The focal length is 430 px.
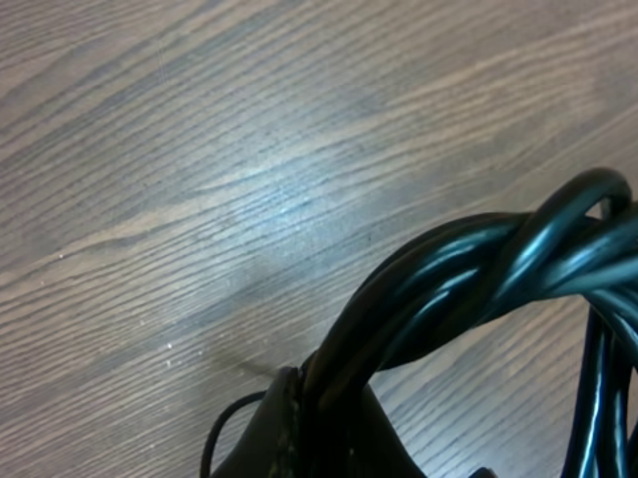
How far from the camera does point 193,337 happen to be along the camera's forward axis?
27.7cm

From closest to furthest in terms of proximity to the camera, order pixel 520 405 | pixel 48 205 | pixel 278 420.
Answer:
pixel 278 420, pixel 48 205, pixel 520 405

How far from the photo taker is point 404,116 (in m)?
0.306

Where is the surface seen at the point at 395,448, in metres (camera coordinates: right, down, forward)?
(0.011, 0.030, 0.061)

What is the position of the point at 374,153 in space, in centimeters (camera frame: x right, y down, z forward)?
(3.9, -6.0, 30.1)

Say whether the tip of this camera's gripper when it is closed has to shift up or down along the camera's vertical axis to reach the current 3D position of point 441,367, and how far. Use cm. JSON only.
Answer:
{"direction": "down", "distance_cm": 5.4}

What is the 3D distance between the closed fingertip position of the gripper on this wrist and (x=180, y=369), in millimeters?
206

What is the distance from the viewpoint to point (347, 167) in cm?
29.8

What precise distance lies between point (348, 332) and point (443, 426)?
0.246 metres

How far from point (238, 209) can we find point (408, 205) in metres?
0.116

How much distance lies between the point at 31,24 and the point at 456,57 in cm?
29.0

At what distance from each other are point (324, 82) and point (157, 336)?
20.3 cm

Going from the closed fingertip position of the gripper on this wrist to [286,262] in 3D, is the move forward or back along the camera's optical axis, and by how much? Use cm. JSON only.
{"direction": "forward", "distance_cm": 19.2}

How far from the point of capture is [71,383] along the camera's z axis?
0.875 ft

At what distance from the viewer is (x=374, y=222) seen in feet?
0.971

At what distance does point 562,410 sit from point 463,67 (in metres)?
0.258

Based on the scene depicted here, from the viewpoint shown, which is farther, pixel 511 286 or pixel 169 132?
pixel 169 132

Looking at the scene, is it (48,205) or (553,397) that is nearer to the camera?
(48,205)

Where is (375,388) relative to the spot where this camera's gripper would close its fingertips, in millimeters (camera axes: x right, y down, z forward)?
(36, 66, 191)

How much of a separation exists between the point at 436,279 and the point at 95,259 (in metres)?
0.253

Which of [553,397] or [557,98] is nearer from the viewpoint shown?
[553,397]

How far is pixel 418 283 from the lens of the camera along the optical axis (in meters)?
0.081

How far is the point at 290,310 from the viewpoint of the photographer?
0.285 metres

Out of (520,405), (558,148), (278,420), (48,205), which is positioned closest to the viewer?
(278,420)

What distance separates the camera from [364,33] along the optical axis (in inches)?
12.13

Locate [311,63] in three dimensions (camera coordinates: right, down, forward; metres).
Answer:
(-0.005, -0.123, 0.302)

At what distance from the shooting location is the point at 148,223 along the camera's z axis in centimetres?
28.0
